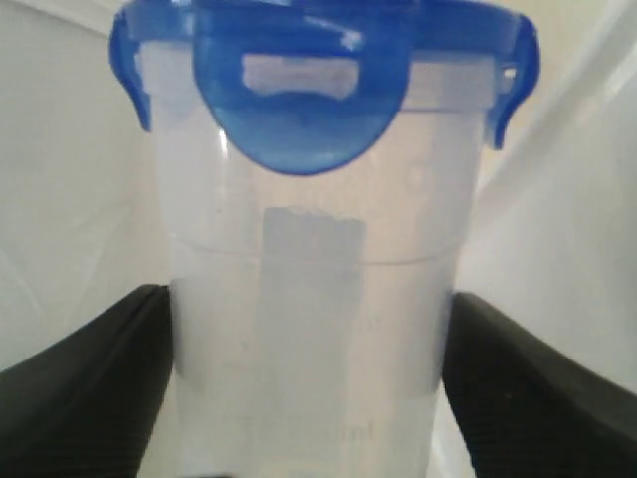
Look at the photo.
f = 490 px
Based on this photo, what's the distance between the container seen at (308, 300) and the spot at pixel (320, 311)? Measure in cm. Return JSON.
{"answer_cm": 0.3}
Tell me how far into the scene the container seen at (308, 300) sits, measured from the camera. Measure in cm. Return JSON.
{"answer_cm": 9.2}
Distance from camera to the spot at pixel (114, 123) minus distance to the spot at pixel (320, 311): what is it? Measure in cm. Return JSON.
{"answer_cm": 40.2}
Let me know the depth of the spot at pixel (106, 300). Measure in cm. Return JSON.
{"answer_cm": 41.3}
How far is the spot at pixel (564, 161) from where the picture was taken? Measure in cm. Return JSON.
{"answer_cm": 21.4}
